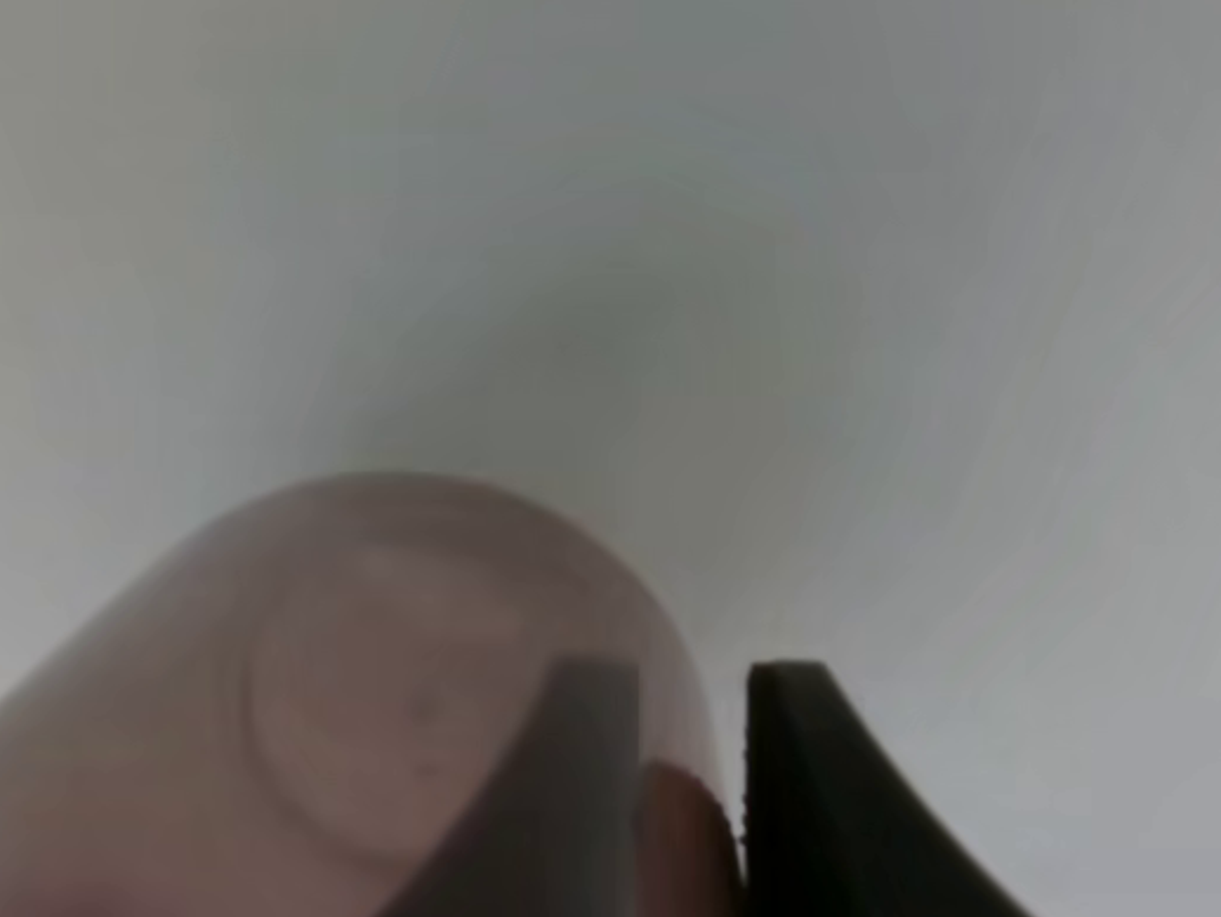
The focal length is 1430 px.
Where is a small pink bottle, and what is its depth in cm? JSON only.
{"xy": [390, 701], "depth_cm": 18.8}
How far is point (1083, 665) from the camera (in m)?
0.196
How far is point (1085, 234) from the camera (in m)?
0.186
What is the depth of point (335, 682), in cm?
18.9
